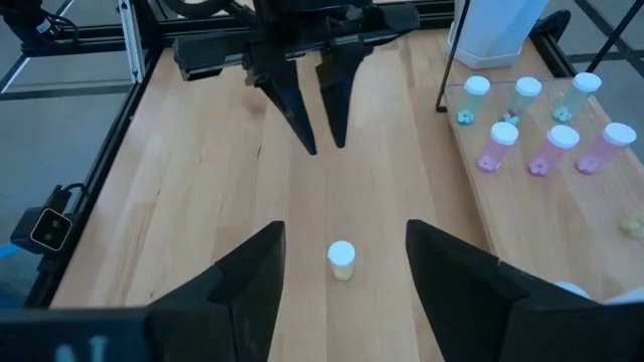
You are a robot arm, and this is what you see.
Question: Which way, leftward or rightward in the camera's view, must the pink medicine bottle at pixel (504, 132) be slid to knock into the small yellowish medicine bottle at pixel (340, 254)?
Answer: leftward

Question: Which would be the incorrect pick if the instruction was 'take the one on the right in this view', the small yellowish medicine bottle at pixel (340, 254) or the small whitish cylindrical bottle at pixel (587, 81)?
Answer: the small yellowish medicine bottle

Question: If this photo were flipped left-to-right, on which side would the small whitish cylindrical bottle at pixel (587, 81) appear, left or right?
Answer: left

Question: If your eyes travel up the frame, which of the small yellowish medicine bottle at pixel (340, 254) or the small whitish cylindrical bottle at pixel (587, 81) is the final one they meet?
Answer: the small whitish cylindrical bottle

